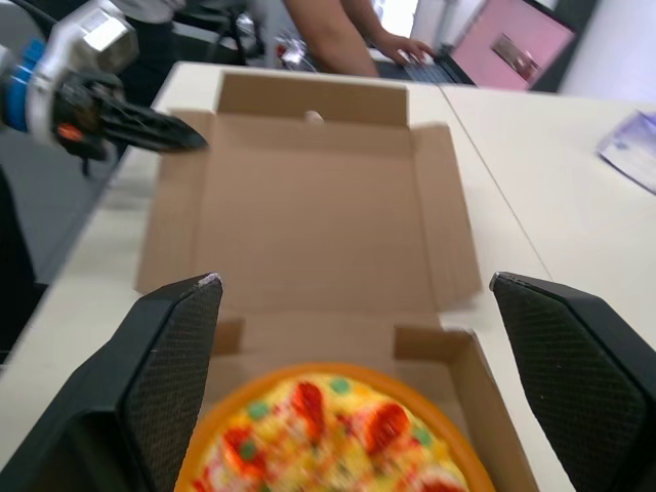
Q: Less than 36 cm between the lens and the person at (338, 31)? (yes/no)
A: No
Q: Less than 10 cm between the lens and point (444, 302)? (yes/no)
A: No
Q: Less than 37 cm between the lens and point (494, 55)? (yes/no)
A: No
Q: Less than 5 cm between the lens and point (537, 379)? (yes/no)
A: No
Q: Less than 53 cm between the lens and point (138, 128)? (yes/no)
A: Yes
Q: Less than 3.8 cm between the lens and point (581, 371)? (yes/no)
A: No
